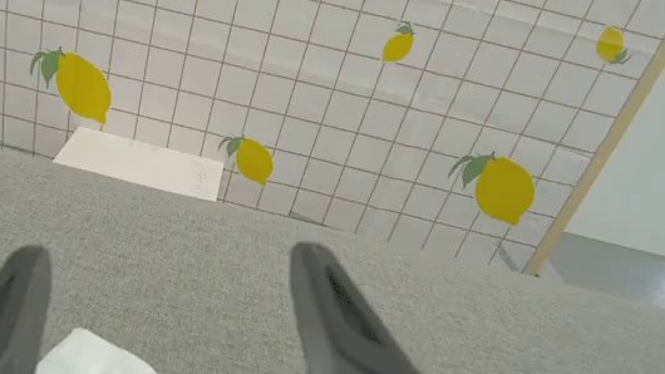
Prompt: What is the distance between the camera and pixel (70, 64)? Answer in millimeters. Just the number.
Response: 809

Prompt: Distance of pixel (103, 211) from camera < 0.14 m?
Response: no

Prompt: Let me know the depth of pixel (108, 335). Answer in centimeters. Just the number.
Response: 23.9

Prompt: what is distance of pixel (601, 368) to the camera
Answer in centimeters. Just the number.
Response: 34.1

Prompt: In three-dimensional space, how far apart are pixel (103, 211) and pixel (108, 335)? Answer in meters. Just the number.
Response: 0.102

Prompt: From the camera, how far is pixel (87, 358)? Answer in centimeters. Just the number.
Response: 22.1

